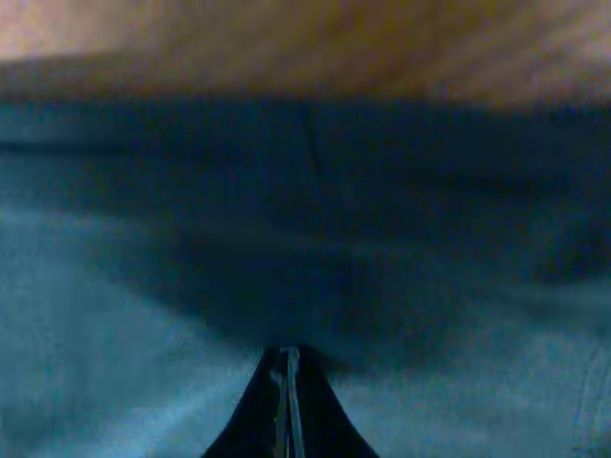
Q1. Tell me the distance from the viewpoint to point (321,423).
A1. 61 mm.

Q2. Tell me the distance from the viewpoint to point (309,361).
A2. 82 mm.

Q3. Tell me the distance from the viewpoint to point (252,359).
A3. 104 mm.

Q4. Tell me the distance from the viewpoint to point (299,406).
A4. 67 mm.

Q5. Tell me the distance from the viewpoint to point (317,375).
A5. 77 mm.

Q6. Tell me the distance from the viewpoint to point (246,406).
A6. 66 mm.

